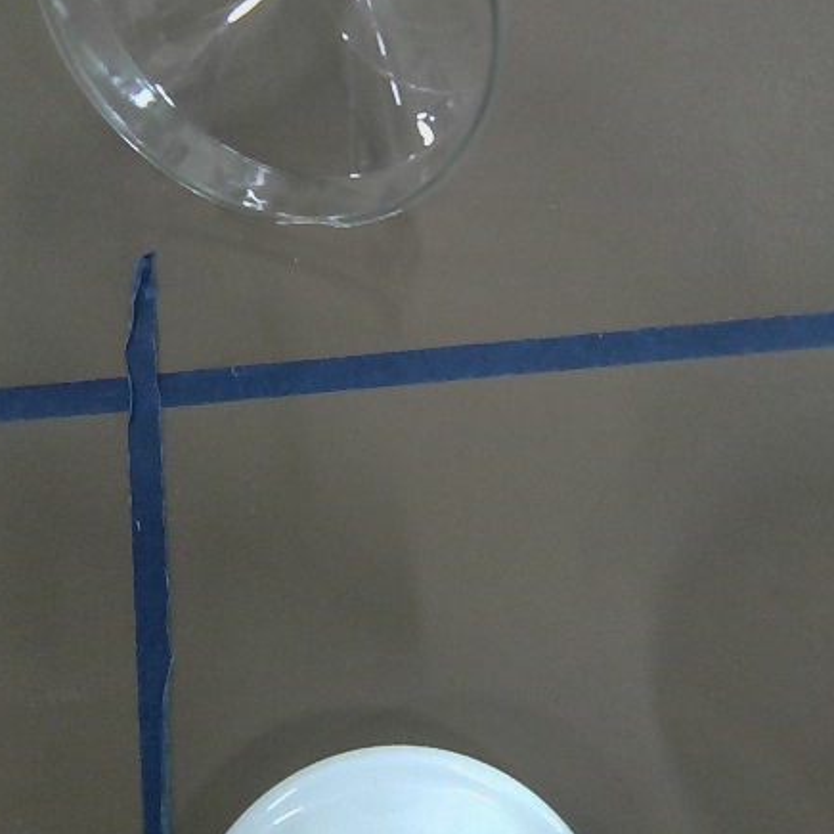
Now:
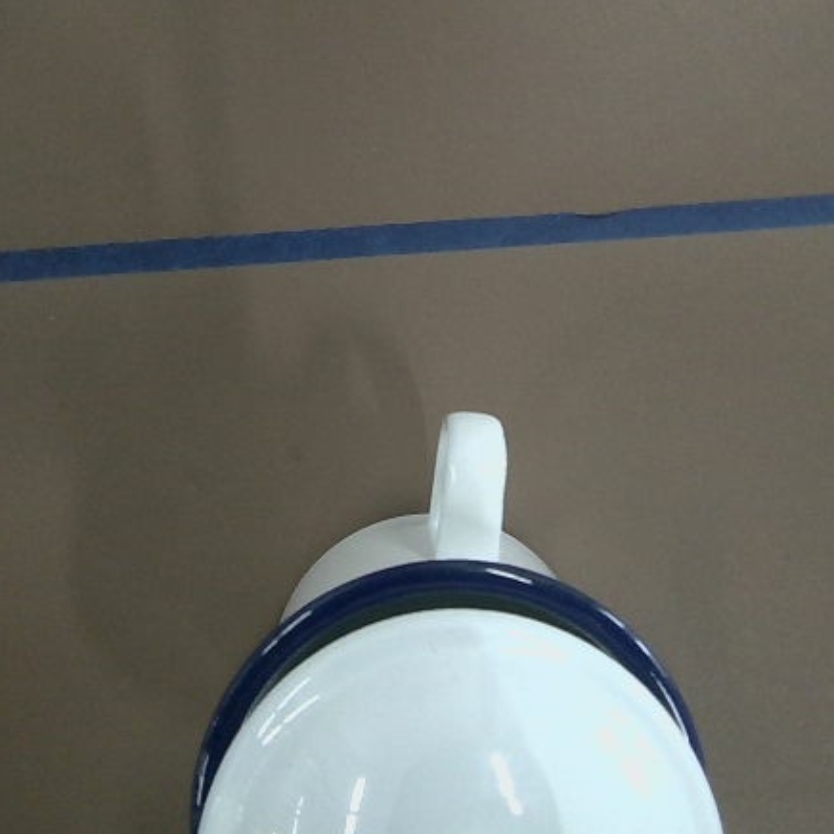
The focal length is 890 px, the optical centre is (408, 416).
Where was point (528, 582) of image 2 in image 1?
out of view
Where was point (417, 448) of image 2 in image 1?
out of view
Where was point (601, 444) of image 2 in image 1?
out of view
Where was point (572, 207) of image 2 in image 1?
out of view
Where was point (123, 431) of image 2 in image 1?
[705, 538]
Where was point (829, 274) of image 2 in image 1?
out of view
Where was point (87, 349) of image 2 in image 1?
[658, 443]
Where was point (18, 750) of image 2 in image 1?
out of view
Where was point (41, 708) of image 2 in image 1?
out of view
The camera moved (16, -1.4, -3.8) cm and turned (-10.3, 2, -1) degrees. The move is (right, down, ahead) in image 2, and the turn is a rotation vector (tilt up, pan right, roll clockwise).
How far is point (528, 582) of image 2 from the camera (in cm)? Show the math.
In image 1: out of view, so can't triangulate
Depth by eye ≈ 18.3 cm
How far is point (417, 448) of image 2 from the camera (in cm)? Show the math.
In image 1: out of view, so can't triangulate
Depth by eye ≈ 28.3 cm
